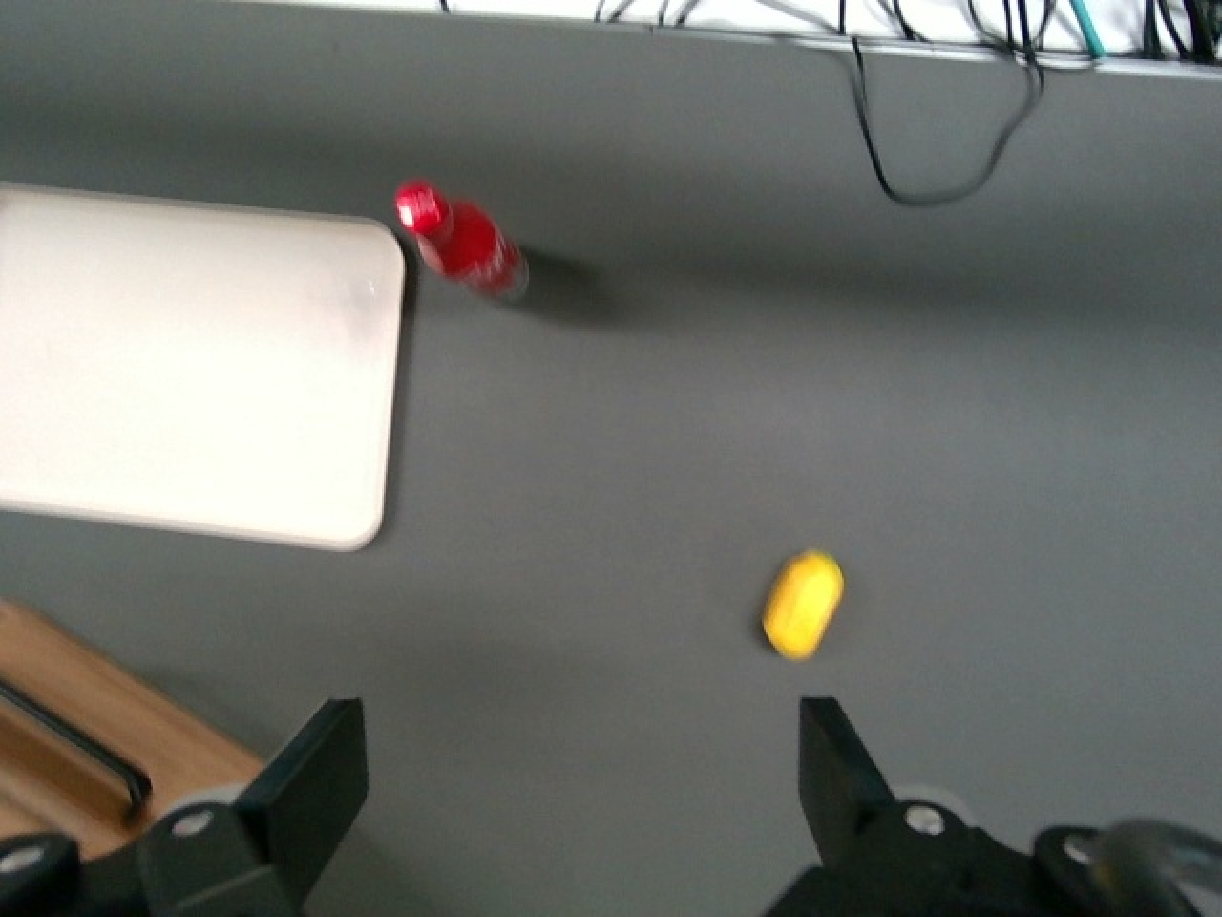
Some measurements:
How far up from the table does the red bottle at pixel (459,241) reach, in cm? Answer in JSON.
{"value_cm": 17.6}
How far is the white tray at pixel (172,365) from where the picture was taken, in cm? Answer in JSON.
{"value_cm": 61.1}
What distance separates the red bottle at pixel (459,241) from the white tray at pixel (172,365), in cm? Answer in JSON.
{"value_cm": 31.9}
